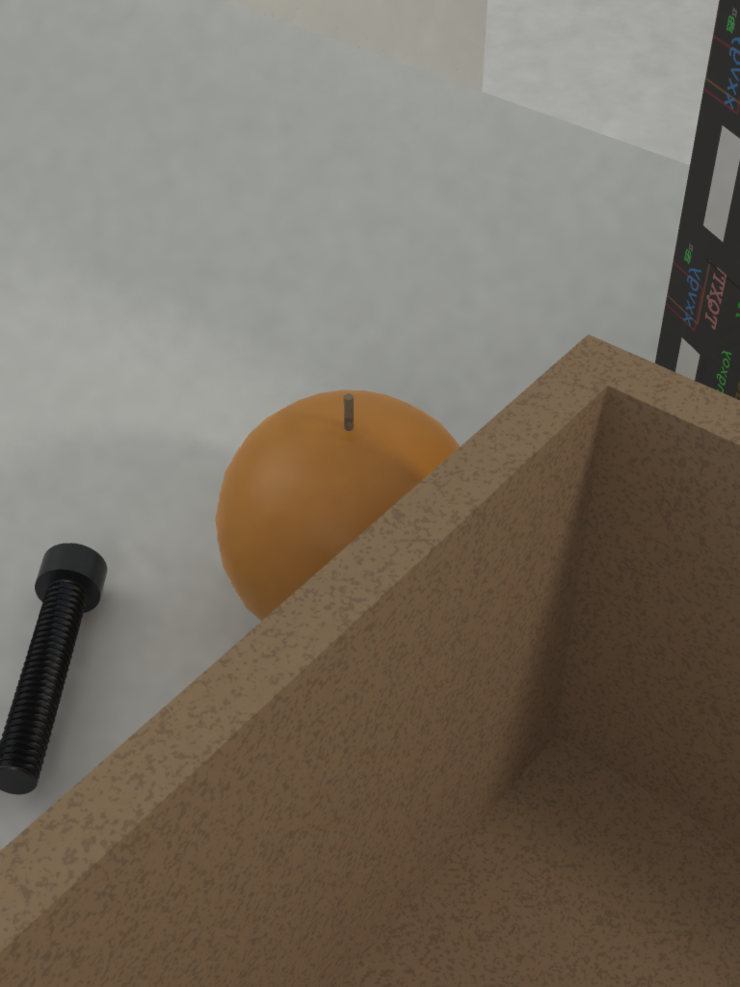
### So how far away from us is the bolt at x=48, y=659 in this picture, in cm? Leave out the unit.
36.5

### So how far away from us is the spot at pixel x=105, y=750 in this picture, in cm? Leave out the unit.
36.1

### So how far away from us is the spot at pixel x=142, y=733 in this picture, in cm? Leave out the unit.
21.7

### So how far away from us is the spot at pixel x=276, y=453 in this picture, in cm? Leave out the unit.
35.2

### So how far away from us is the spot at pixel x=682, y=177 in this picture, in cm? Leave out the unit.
57.3

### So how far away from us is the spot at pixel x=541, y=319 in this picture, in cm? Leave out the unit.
50.0

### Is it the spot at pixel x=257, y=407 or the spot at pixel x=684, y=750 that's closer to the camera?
spot at pixel x=684, y=750

